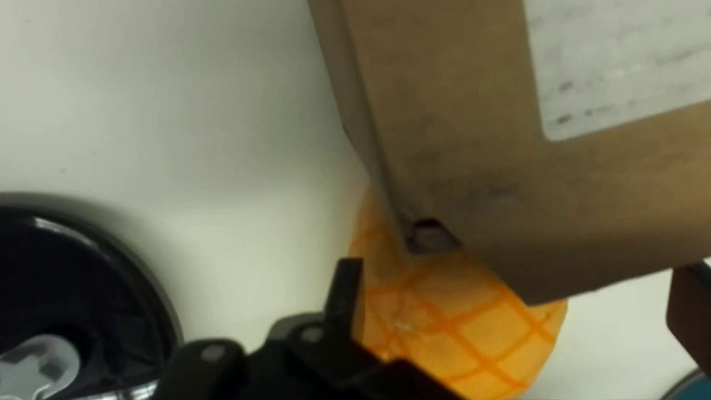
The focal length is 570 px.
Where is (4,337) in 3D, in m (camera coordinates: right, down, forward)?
(-0.118, 0.047, 0.203)

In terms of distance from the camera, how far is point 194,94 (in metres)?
0.198

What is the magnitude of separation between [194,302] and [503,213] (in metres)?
0.158

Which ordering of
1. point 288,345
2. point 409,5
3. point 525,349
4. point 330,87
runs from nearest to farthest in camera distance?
point 409,5
point 288,345
point 525,349
point 330,87

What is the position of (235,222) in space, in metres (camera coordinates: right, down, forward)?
(-0.045, 0.009, 0.219)

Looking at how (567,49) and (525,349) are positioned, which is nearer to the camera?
(567,49)

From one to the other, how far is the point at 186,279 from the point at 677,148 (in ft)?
0.589

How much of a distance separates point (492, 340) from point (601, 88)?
0.090 m

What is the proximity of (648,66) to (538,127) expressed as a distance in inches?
0.88

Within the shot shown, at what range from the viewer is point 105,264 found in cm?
20.3

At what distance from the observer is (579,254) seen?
0.364 feet

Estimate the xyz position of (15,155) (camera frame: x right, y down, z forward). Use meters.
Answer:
(-0.111, -0.014, 0.197)

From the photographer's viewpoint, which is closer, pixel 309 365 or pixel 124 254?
pixel 309 365

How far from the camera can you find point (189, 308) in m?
0.230

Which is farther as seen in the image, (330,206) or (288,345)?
(330,206)

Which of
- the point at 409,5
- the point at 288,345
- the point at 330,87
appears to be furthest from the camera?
the point at 330,87

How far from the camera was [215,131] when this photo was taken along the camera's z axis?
20.5 centimetres

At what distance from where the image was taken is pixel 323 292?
0.238 meters

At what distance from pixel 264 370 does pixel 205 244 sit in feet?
0.375

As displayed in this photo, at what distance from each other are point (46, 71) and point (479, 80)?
0.151 m

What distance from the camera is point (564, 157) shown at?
0.339 feet

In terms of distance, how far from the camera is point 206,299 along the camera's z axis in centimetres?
23.0

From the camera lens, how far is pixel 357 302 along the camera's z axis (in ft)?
0.445
